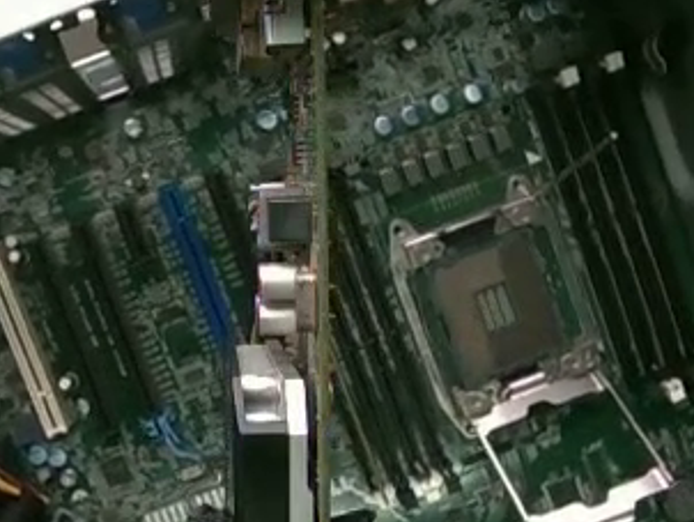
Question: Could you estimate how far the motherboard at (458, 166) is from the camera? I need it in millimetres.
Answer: Looks like 403 mm.

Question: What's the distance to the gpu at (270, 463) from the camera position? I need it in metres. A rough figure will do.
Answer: I'd say 0.13 m.

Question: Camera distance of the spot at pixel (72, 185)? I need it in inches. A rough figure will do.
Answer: 15 in, roughly.

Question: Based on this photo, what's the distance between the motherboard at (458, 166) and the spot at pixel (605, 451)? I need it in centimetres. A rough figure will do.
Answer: Around 15 cm.

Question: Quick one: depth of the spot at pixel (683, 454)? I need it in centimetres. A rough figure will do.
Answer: Its depth is about 43 cm.

